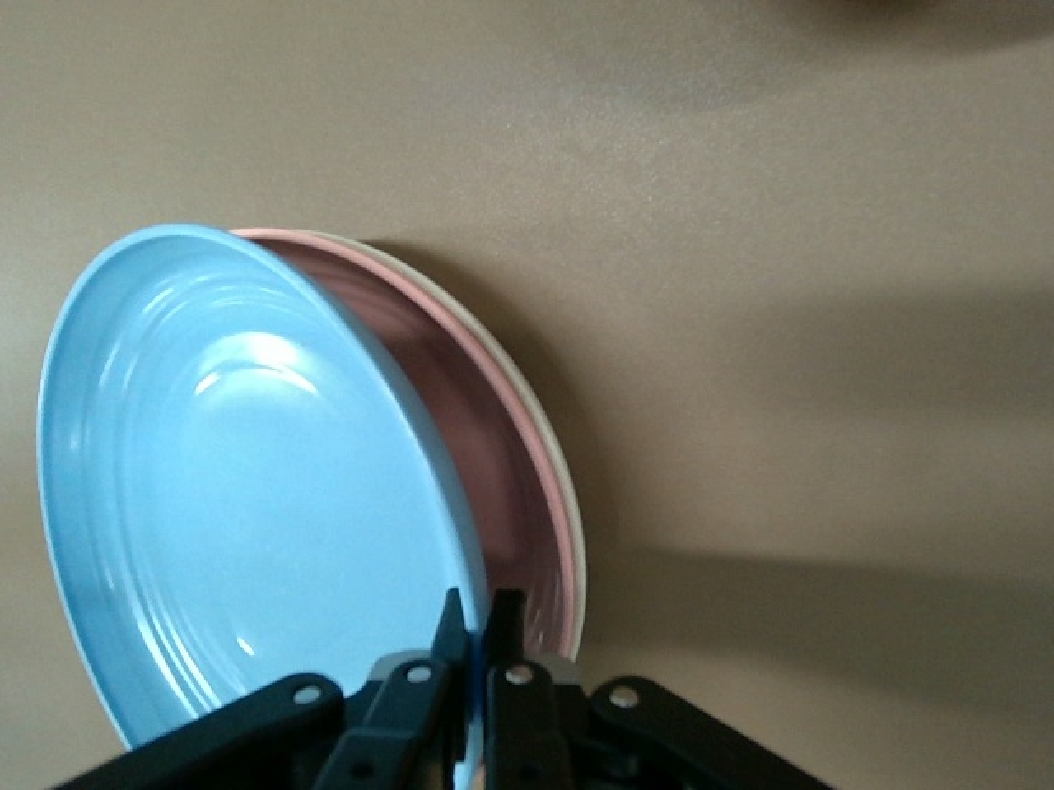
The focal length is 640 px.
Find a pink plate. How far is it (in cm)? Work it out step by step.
Position in the image: (488, 415)
Opposite edges: (332, 238), (584, 596)
Size in the image = √((584 − 332)² + (596 − 238)²) = 438 px
True size ≈ 12.7 cm
Distance = focal length × true size / size in the image = 640 × 12.7 / 438 = 18.6 cm
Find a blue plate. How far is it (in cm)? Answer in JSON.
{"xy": [257, 522], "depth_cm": 19.8}
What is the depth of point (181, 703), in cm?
22.2
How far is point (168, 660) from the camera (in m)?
0.223
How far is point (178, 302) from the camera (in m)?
0.185
